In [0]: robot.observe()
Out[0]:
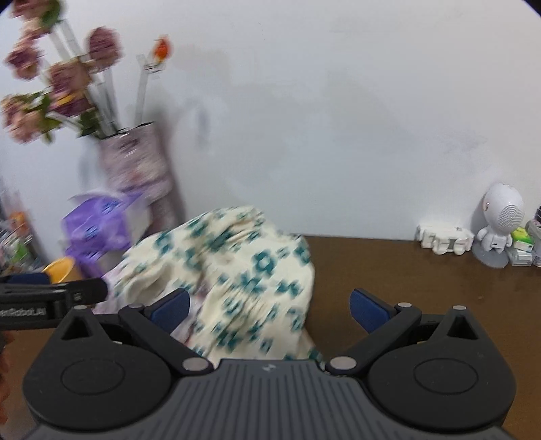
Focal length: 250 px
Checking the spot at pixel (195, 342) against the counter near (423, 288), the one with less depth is the spot at pixel (195, 342).
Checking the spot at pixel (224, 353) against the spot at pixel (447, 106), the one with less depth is the spot at pixel (224, 353).
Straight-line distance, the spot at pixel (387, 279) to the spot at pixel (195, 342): 0.27 m.
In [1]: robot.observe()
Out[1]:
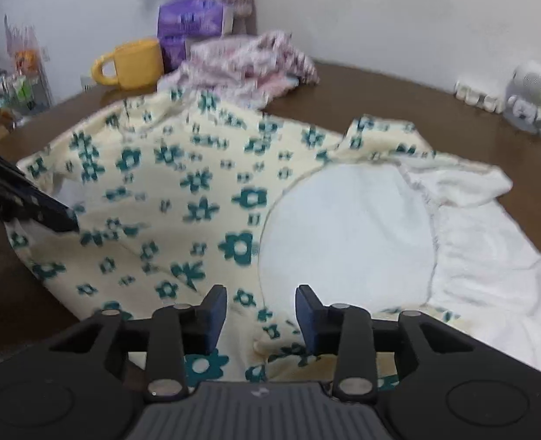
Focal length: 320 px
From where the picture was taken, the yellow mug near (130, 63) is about 0.51 m away.
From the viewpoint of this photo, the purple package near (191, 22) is 0.53 m away.
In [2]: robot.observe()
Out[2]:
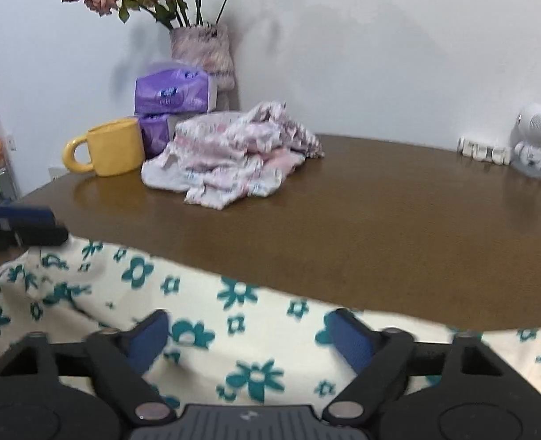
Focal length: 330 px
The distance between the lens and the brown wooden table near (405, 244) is 0.29 m.
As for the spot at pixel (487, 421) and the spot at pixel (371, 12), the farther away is the spot at pixel (371, 12).
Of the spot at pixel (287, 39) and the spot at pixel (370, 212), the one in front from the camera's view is the spot at pixel (370, 212).
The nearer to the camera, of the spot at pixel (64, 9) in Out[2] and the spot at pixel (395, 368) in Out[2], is the spot at pixel (395, 368) in Out[2].
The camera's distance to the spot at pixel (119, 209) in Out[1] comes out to 0.26 m.
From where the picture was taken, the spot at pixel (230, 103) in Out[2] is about 0.74 m away.
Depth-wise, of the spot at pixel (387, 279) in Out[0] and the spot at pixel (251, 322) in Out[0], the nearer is the spot at pixel (251, 322) in Out[0].
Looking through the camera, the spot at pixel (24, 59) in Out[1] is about 1.27 m away.
